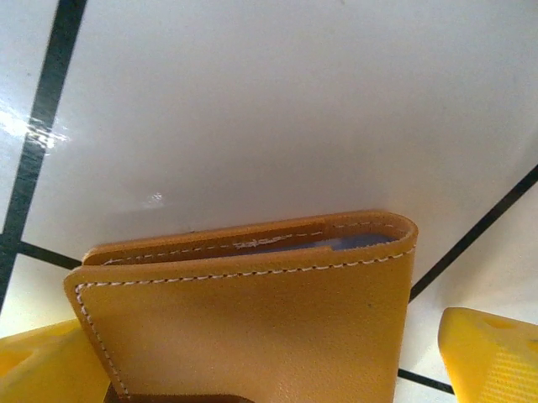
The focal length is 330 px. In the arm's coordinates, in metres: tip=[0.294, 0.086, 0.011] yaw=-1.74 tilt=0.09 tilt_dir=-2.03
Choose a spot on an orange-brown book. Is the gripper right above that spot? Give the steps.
Orange-brown book: at (252, 319)
Where the gripper would land: (276, 327)
Offset right in the picture ≈ -0.006 m
Offset up in the picture ≈ 0.017 m
Picture right, in the arm's axes = (cos(yaw), sin(yaw)) = (cos(-1.74), sin(-1.74)) = (-0.168, -0.986)
Picture up, in the arm's axes = (-sin(yaw), cos(yaw)) = (0.986, -0.168)
Move = offset right * picture right + offset up * picture up = -0.006 * (-0.168, -0.986) + 0.017 * (0.986, -0.168) = (0.018, 0.003) m
Goal = tip + move = (0.294, 0.086) + (0.018, 0.003) = (0.312, 0.089) m
Distance to move = sqrt(0.018^2 + 0.003^2) = 0.018 m
Lined up (within 0.02 m)? 0.018 < 0.02, so yes
